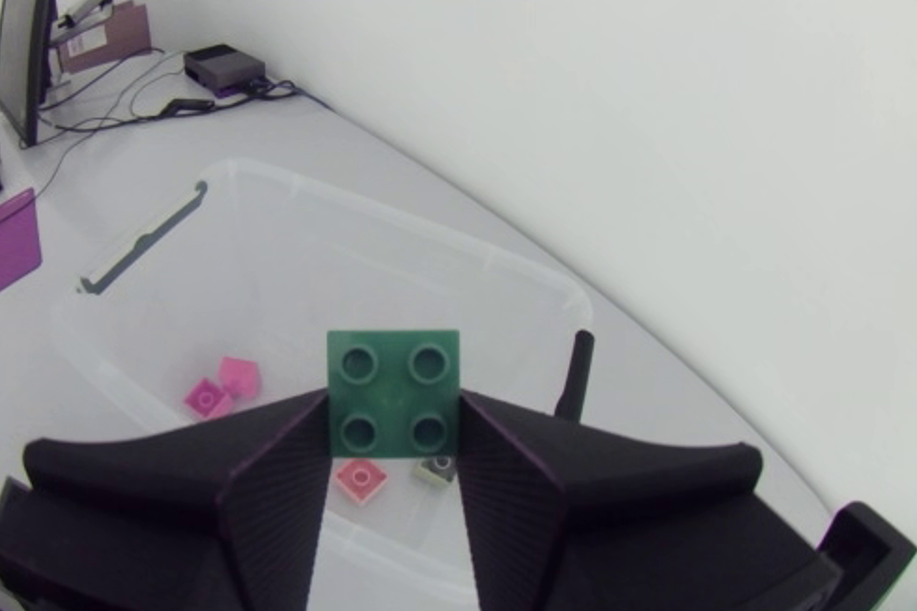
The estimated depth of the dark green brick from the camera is 9.7cm.
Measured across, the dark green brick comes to 3.0cm.
